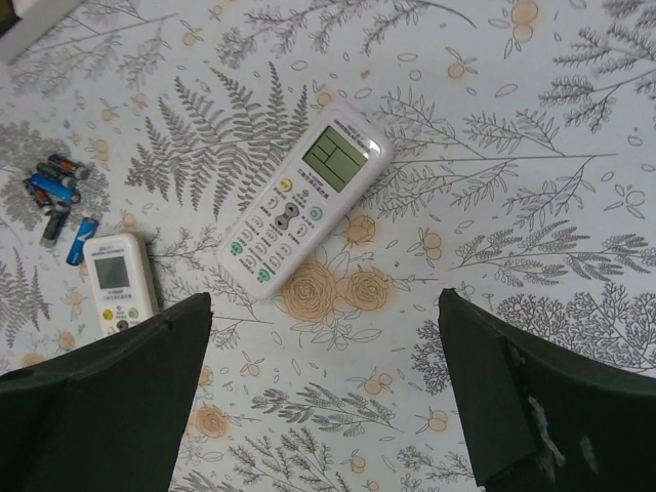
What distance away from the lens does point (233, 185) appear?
277 millimetres

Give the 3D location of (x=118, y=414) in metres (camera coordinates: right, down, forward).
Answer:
(-0.044, 0.034, 0.083)

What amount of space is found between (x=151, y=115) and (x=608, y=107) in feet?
0.936

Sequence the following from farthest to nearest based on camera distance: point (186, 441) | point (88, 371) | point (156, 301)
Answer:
1. point (186, 441)
2. point (156, 301)
3. point (88, 371)

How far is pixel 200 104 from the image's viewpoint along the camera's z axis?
0.901 ft

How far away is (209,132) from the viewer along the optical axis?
0.906ft

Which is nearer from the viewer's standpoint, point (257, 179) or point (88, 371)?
point (88, 371)

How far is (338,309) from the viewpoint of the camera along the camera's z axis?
0.269m

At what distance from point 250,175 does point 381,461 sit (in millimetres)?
217

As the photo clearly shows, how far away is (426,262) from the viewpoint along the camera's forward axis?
9.69 inches

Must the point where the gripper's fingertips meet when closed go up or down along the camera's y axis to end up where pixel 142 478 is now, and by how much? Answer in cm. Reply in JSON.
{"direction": "down", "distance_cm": 3.5}

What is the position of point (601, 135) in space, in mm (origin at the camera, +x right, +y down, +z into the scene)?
(142, -60, 208)

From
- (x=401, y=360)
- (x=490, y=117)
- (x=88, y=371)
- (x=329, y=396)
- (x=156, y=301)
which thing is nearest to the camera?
(x=88, y=371)

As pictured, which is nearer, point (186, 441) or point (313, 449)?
point (313, 449)

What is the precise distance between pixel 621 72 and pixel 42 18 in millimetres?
373

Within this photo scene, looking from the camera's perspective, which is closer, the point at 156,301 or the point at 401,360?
the point at 401,360

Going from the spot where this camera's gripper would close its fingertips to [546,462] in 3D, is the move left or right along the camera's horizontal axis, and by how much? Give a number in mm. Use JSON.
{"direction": "right", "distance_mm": 43}

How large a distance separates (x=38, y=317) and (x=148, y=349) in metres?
0.342

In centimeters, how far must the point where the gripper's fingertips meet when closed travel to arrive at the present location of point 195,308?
4.6

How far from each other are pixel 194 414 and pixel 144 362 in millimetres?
258

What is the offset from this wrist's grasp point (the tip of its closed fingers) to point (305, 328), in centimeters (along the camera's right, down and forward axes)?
(-1.4, 3.5, 12.9)

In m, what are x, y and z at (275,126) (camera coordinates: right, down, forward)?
(-0.035, -0.080, 0.261)

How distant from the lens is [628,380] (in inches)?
2.77

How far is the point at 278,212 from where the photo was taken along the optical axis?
247 millimetres

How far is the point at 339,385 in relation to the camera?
27.8cm

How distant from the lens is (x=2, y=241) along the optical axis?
35.7cm

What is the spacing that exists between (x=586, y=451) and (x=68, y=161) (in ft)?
1.187
